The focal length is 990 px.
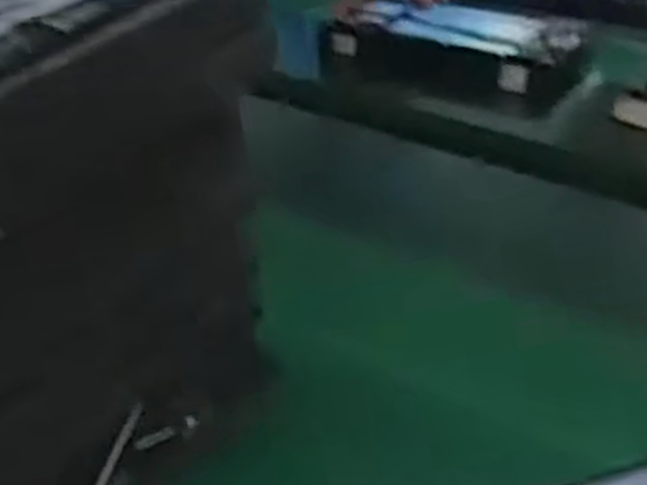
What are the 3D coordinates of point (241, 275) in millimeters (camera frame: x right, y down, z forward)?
(-39, 16, 463)

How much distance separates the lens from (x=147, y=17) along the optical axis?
337mm

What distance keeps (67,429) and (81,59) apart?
14.7cm

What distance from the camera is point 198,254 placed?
41.7 centimetres

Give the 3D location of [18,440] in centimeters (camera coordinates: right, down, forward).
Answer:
(-11.1, 7.2, 35.5)

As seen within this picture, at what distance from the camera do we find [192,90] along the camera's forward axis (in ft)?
1.227

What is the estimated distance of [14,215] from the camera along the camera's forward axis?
308 millimetres

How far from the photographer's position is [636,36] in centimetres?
106.6

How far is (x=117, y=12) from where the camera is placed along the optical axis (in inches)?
12.92

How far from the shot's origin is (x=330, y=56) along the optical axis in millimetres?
1034

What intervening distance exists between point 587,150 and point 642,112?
103 millimetres

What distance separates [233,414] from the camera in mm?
464

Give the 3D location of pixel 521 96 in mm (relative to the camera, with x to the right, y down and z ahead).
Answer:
(184, -136, 950)

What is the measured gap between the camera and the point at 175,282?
40.8cm
